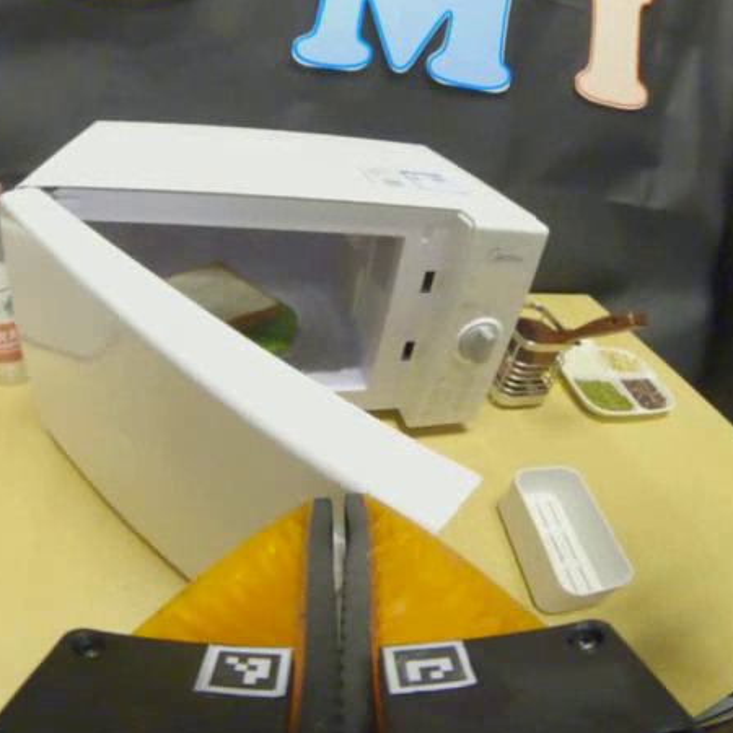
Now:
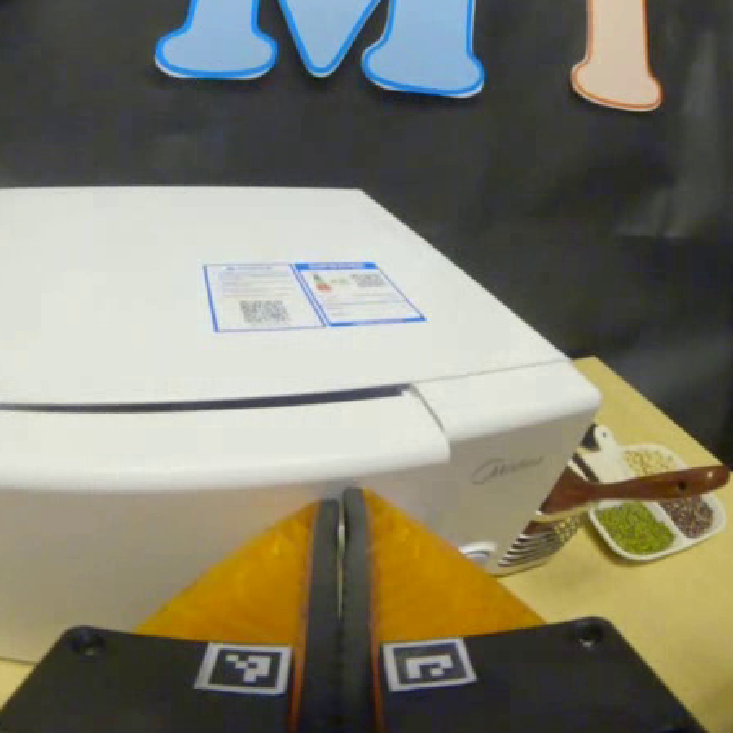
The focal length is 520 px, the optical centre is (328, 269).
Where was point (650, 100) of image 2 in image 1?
[638, 101]
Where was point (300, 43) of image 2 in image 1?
[387, 49]
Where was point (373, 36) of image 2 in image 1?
[436, 47]
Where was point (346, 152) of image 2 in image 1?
[414, 123]
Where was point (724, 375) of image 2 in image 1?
[698, 324]
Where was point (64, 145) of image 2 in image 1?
[225, 104]
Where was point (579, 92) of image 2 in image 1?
[581, 93]
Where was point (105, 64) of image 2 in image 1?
[256, 51]
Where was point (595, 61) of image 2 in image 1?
[595, 70]
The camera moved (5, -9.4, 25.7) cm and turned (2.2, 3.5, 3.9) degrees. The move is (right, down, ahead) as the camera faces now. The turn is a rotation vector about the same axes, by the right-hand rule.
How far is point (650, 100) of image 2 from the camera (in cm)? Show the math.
In image 1: (638, 101)
Lens distortion: too large to triangulate
Estimated depth ≈ 62.1 cm
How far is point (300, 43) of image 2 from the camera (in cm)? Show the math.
In image 1: (387, 49)
Lens distortion: too large to triangulate
Estimated depth ≈ 49.2 cm
